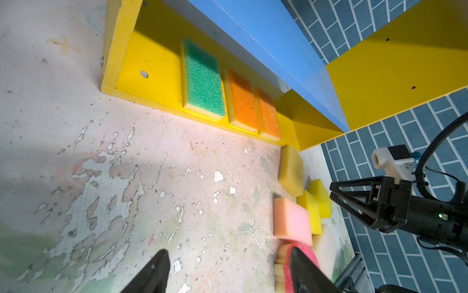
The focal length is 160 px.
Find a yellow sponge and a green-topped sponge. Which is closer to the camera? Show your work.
Yellow sponge: at (306, 200), depth ≈ 40.6 cm
Green-topped sponge: at (202, 90), depth ≈ 25.3 cm
Compare the depths: 25.3 < 40.6
Closer to the camera: green-topped sponge
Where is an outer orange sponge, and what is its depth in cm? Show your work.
Position in the image: (238, 88)
Endpoints: (235, 72), (245, 129)
Span in pixels = sqrt((245 - 235)^2 + (129 - 72)^2) = 58 px
Actual span ≈ 11.2 cm
Distance from the camera = focal length * actual span / span in pixels = 160 * 11.2 / 58 = 30.9 cm
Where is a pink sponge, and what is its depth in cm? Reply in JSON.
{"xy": [291, 222], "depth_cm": 32.4}
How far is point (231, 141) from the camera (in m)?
0.319
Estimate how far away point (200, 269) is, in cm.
20.7
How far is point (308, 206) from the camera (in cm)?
40.3
